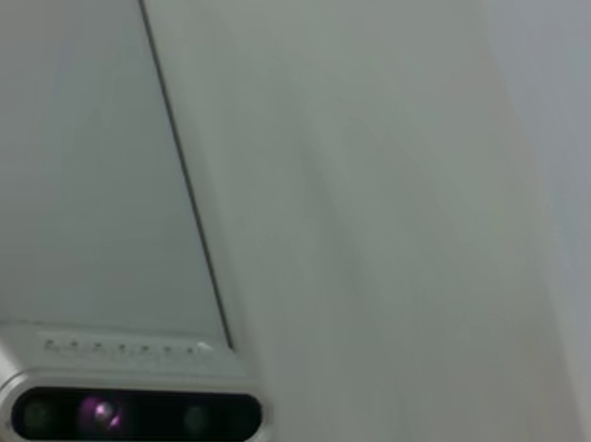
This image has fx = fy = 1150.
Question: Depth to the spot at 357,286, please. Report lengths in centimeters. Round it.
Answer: 143

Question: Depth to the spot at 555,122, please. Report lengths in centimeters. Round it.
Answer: 75

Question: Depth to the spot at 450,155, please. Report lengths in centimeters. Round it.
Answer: 117

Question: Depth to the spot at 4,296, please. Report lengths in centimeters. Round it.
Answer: 173

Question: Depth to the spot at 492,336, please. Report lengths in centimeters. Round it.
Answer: 118

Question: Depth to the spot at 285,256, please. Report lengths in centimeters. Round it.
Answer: 160

